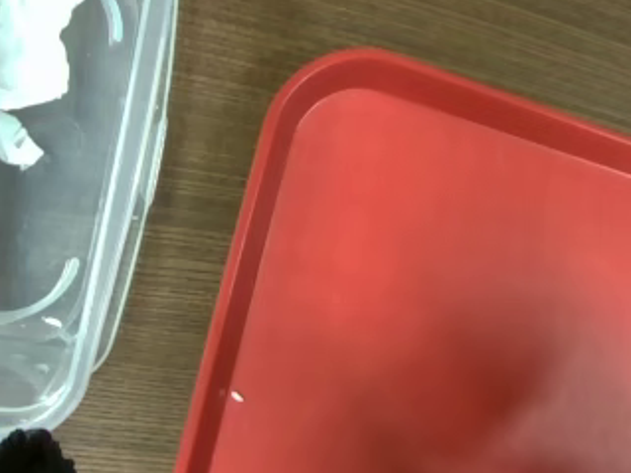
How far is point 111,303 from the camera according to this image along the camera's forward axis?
10.68 inches

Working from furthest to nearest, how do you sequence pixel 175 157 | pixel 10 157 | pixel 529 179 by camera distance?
1. pixel 529 179
2. pixel 175 157
3. pixel 10 157

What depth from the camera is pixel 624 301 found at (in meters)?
0.318

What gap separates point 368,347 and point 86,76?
166 mm

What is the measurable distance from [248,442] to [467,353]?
0.108m

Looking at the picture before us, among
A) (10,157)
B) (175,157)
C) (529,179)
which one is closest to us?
(10,157)

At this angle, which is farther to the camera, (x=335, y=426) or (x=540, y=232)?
(x=540, y=232)

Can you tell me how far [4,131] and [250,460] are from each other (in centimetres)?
16.3

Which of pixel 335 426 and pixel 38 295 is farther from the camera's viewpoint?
pixel 335 426

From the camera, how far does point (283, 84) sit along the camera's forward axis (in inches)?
11.46

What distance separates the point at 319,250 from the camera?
28.8cm

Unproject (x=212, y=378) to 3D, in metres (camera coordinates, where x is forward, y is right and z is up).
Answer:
(0.267, -0.041, -0.058)

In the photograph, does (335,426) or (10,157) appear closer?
(10,157)

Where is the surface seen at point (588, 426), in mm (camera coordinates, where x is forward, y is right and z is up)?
(311, 138, -96)

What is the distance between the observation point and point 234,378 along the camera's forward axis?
27.8cm

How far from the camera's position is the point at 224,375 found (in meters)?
0.274

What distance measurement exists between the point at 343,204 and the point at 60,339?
129 mm

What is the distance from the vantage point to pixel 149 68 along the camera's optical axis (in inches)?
10.81

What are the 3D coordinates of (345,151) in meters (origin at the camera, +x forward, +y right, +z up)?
(0.292, 0.014, 0.039)

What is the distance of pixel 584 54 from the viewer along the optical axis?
1.060 ft

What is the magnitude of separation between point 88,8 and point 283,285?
140 mm

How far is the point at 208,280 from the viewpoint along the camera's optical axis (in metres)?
0.281
